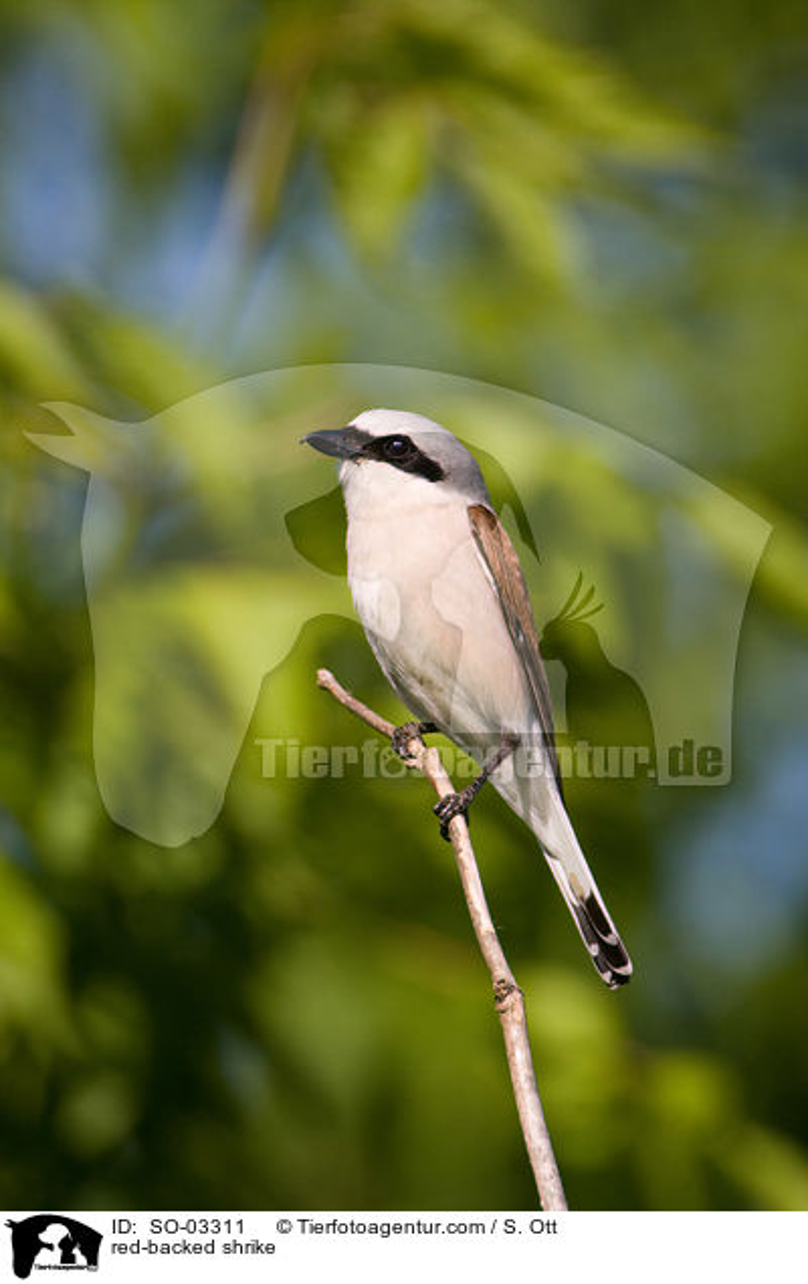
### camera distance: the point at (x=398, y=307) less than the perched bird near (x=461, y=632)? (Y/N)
N

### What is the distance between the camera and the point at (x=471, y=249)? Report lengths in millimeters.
The camera is 672 millimeters from the point at (x=471, y=249).

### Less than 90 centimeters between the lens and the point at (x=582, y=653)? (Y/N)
Y

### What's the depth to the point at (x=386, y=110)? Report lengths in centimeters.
Close to 55.6 centimeters.

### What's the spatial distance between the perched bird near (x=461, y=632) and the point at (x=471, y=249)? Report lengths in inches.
Roughly 7.6 inches.

